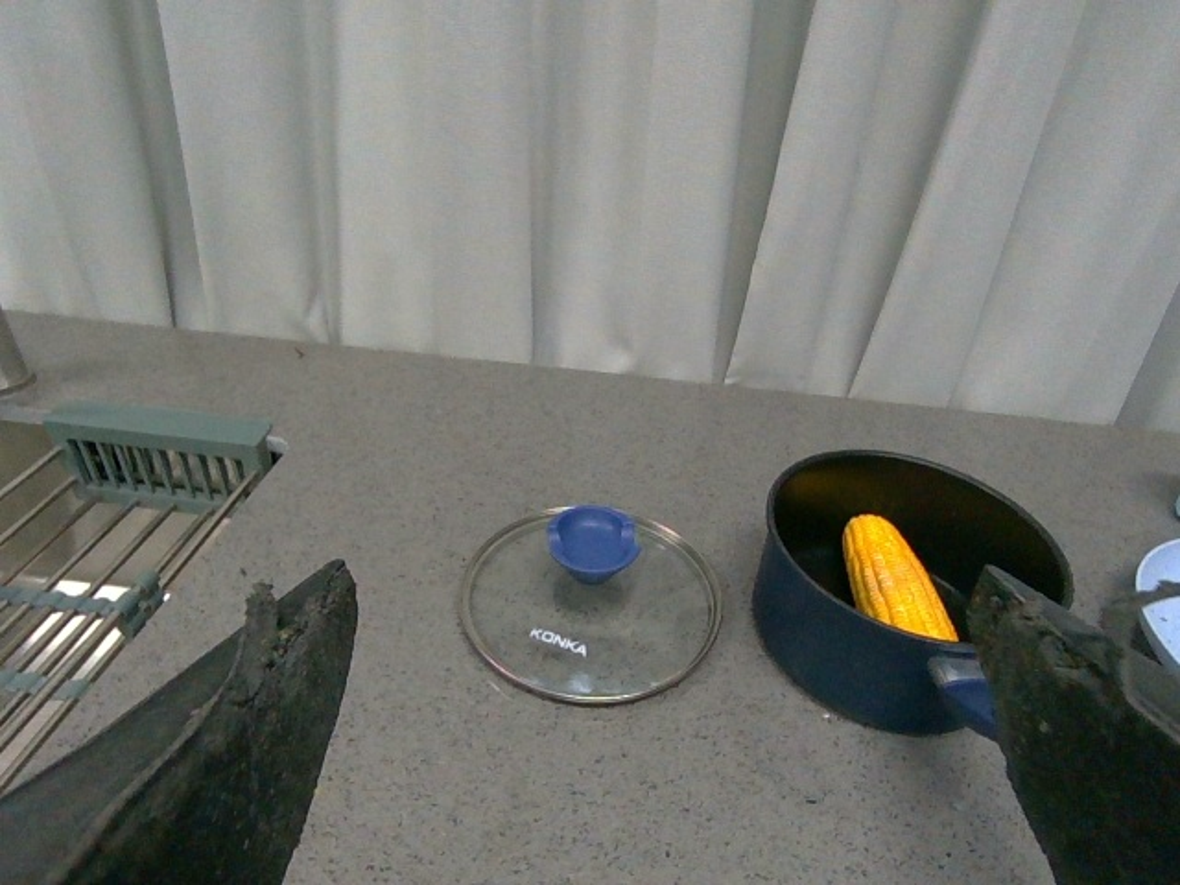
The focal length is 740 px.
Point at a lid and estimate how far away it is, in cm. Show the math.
Position in the image: (587, 637)
Edge pixels: (461, 605), (719, 605)
Span in pixels = 719 - 461 = 258 px
True span ≈ 16.7 cm
Distance = focal length · true span / span in pixels = 740 · 16.7 / 258 = 47.9 cm
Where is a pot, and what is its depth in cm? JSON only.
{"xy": [887, 677], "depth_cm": 38.1}
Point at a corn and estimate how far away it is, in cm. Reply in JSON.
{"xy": [895, 590], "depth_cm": 41.9}
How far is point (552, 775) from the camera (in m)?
0.375
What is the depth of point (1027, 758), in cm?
8.7
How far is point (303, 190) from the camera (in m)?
0.693
